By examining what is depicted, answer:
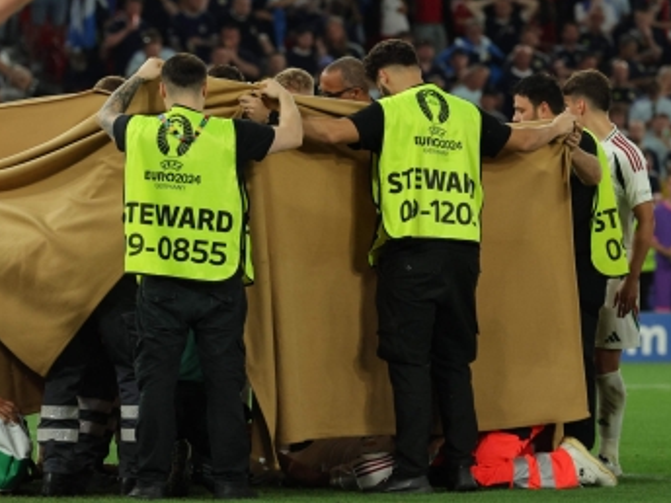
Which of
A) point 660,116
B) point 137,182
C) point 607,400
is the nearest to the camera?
point 137,182

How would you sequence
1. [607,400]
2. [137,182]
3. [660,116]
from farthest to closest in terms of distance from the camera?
[660,116] → [607,400] → [137,182]

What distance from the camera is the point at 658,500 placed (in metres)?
18.6

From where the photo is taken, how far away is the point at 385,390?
65.4 feet

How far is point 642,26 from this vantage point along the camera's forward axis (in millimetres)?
52104

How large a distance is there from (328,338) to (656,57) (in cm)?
3261

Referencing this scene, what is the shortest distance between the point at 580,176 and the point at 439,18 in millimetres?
30241

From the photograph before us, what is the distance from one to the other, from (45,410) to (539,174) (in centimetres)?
325

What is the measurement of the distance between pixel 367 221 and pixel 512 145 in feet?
2.83

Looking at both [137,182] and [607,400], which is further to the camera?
[607,400]

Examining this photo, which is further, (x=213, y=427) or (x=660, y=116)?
(x=660, y=116)

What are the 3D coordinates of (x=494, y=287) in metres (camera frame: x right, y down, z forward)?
(0.86, 0.19, 20.46)

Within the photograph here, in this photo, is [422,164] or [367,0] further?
[367,0]

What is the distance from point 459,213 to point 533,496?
1488mm

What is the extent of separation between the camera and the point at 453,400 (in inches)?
759

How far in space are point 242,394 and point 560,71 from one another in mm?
30945

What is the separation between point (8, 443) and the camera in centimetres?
1890

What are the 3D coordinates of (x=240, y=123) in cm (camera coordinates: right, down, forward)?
(-46, -62, 1830)

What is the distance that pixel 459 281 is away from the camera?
19219 mm

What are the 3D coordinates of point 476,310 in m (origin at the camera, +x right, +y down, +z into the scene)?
(0.75, 0.32, 20.16)

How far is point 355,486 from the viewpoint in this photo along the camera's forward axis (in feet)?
65.1

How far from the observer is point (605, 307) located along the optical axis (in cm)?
2186

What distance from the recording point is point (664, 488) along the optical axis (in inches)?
783
